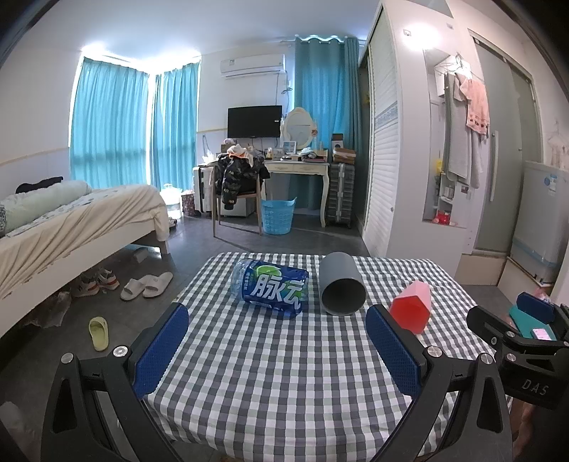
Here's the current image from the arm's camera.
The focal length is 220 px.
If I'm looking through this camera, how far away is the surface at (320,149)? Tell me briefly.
Relative to the camera, the surface at (320,149) sits at a depth of 239.5 centimetres.
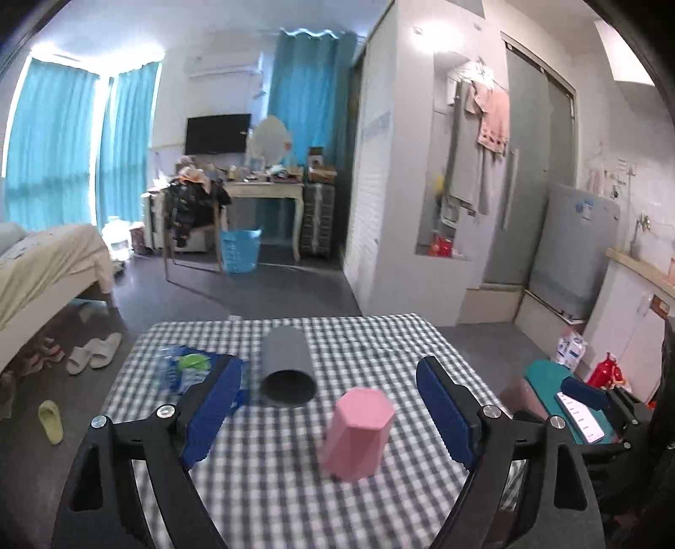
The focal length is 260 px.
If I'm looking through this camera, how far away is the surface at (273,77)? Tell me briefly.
Relative to the camera, the surface at (273,77) sits at a depth of 199.8 centimetres.
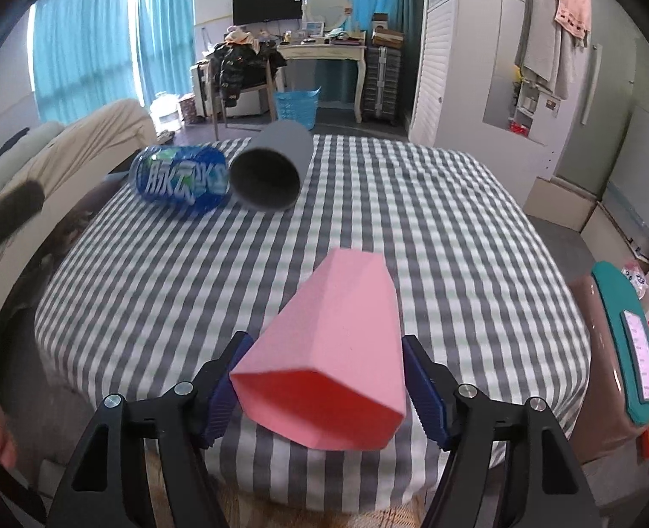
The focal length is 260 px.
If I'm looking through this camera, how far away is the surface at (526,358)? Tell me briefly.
Relative to the camera, the surface at (526,358) sits at a depth of 14.3 centimetres.
